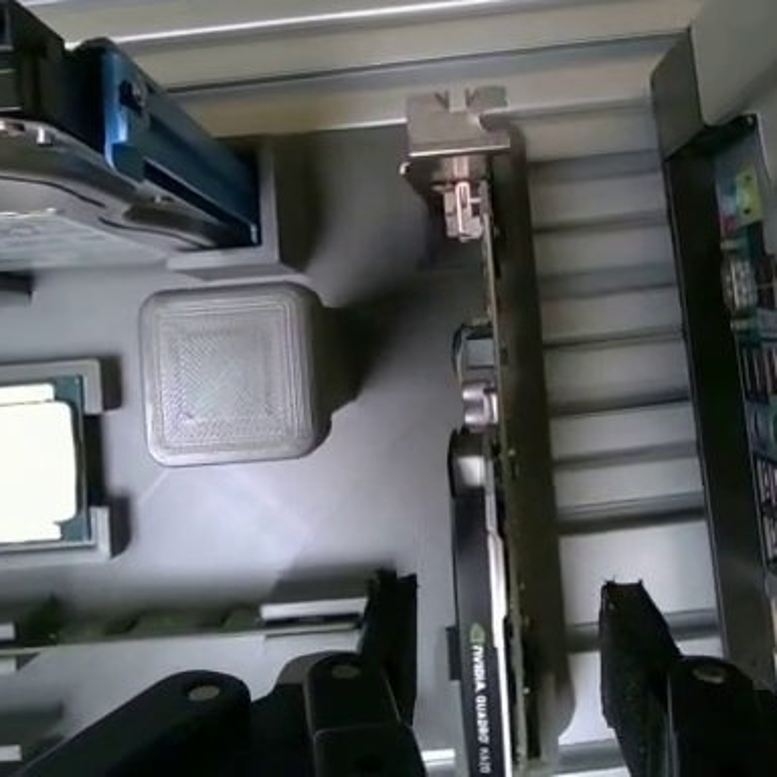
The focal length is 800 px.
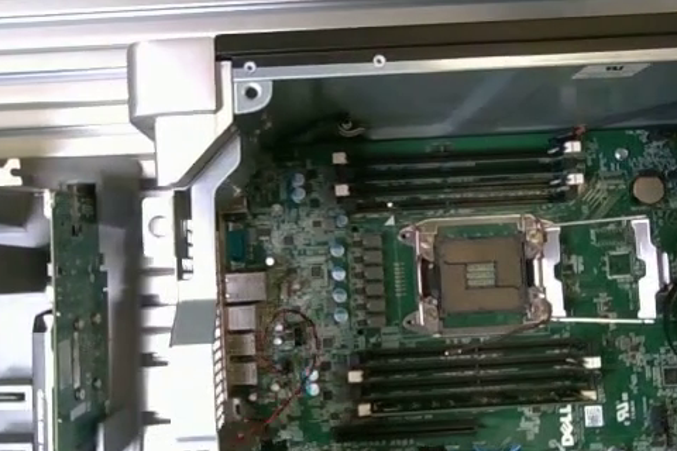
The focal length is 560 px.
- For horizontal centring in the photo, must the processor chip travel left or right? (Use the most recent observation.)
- Left.
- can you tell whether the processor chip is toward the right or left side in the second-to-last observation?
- Left.
